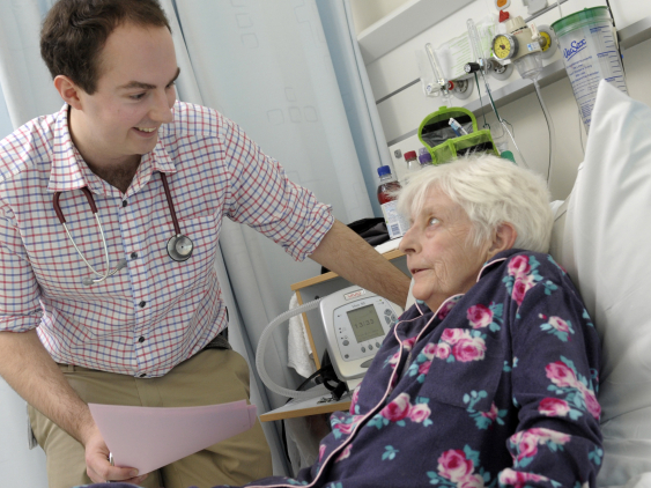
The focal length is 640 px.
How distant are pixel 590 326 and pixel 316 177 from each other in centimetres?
158

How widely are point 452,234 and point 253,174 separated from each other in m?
0.55

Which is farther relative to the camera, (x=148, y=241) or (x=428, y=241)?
(x=148, y=241)

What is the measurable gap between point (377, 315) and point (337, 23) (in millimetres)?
1323

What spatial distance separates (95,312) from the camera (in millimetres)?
1404

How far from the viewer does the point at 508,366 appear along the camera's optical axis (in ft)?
3.18

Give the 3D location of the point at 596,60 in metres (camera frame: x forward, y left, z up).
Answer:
(1.66, -0.69, 0.47)

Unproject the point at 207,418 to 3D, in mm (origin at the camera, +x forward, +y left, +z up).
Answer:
(1196, 221, -325)

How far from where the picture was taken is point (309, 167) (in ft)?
8.01

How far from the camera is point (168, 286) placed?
1.40 meters

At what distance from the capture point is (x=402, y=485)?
3.11ft

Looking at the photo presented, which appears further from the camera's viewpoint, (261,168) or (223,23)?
(223,23)

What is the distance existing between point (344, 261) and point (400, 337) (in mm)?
367

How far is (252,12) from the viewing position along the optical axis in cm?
241

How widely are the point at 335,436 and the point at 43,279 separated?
0.72 metres

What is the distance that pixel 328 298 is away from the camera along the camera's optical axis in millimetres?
1755

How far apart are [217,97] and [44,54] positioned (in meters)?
0.99

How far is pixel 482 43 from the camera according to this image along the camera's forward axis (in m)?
2.08

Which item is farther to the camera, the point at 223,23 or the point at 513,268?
the point at 223,23

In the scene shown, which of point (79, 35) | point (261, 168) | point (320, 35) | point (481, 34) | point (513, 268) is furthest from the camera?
point (320, 35)

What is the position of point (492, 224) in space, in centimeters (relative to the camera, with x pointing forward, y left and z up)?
(114, -29, 3)

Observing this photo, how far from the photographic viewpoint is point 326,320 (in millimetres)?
1726

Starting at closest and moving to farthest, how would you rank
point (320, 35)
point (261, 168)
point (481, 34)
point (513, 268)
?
point (513, 268), point (261, 168), point (481, 34), point (320, 35)
